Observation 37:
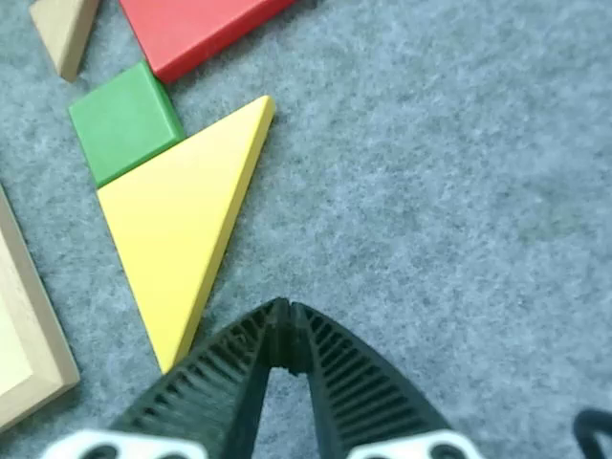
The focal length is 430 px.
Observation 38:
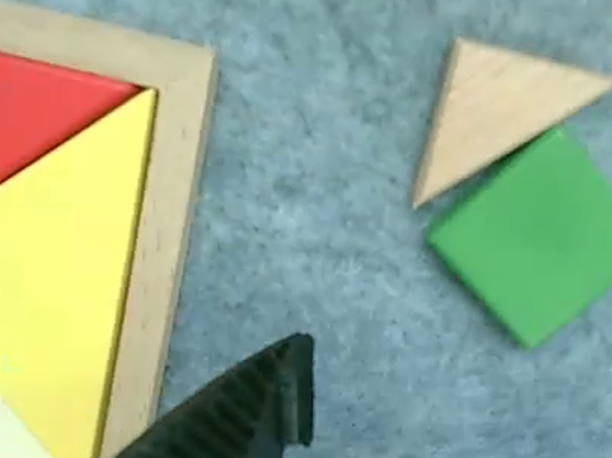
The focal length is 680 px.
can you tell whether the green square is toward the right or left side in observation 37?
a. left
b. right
a
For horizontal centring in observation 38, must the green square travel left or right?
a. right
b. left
b
